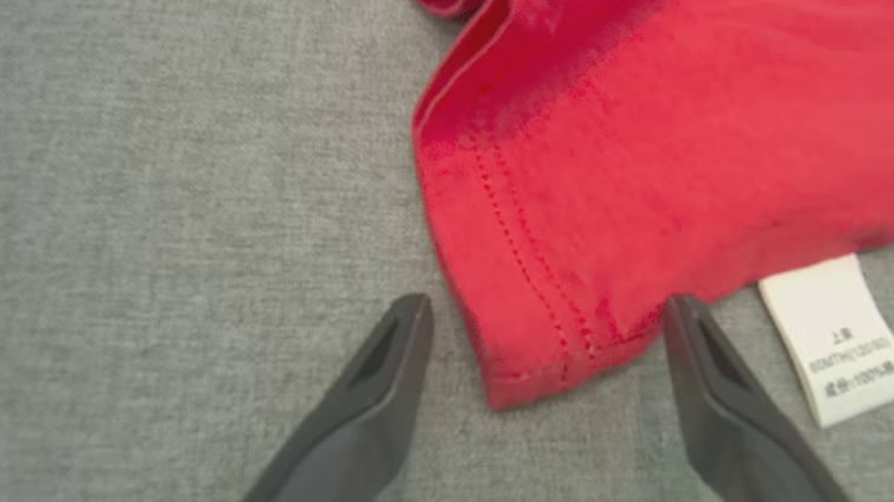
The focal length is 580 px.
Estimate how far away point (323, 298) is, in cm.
10.3
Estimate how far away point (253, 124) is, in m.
0.115
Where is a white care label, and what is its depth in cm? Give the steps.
Location: (838, 340)
Edge pixels: (808, 267), (871, 410)
Apparent span = sqrt((871 - 808)**2 + (410 - 267)**2) = 156 px
Real span ~ 3.2 cm
Depth = focal length * real span / apparent span = 580 * 3.2 / 156 = 11.9 cm
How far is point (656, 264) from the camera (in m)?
0.116
